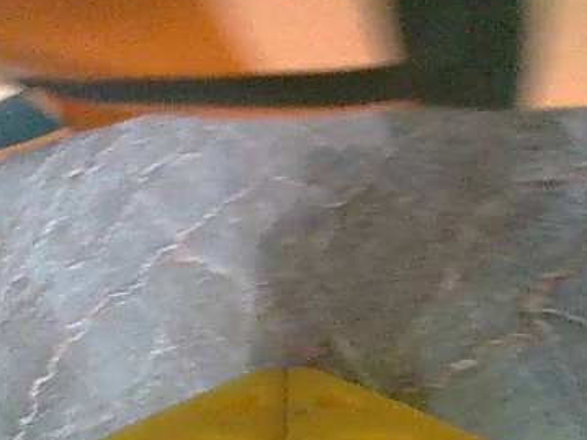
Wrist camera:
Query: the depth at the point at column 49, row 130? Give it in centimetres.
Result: 5.9 cm.
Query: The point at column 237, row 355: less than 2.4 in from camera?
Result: No.
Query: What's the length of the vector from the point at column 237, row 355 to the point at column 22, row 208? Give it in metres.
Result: 0.041 m.
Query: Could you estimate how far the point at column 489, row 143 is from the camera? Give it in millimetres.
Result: 79 mm.
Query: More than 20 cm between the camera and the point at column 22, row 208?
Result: No.
